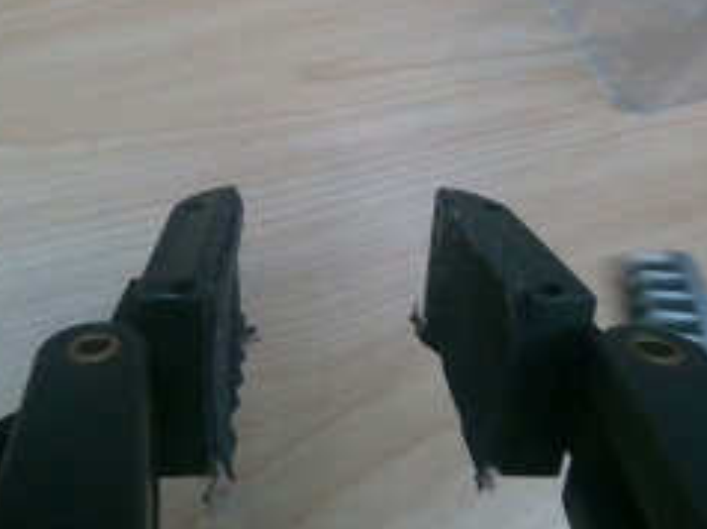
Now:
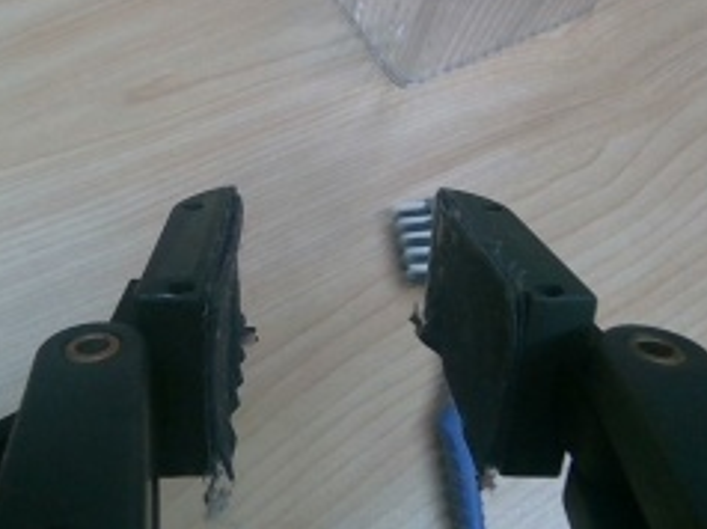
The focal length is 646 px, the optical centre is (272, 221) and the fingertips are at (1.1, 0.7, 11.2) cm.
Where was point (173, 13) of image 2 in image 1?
out of view
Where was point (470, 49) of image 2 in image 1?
out of view
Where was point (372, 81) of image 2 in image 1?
[593, 102]
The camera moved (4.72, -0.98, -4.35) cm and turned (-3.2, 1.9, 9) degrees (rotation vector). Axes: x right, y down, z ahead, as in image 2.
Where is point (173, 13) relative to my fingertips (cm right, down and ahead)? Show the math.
In image 1: out of view, so can't triangulate
Depth ~ 24.8 cm
Right of the camera = (x - centre x) * depth / focal length = (173 - 272) * 24.8 / 646 = -3.8 cm
Down from the camera = (y - centre y) * depth / focal length = (13 - 221) * 24.8 / 646 = -8.0 cm
From the fingertips = (right, down, depth) - fingertips = (-3.8, -8.0, 24.8) - (1.1, 0.7, 11.2) = (-4.9, -8.7, 13.6) cm
If I closed now, would that point be between the fingertips? no
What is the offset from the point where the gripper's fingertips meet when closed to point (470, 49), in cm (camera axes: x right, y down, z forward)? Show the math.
In image 1: out of view, so can't triangulate
Depth ~ 23.8 cm
Right of the camera = (x - centre x) * depth / focal length = (470 - 272) * 23.8 / 646 = 7.3 cm
Down from the camera = (y - centre y) * depth / focal length = (49 - 221) * 23.8 / 646 = -6.3 cm
From the fingertips = (right, down, depth) - fingertips = (7.3, -6.3, 23.8) - (1.1, 0.7, 11.2) = (6.2, -7.0, 12.6) cm
If I closed now, would that point be between the fingertips? no
